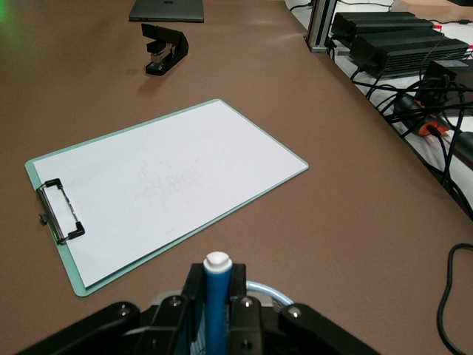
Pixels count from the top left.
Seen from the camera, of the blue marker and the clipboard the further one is the clipboard.
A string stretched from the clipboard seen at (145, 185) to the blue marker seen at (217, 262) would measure 23.4 centimeters.
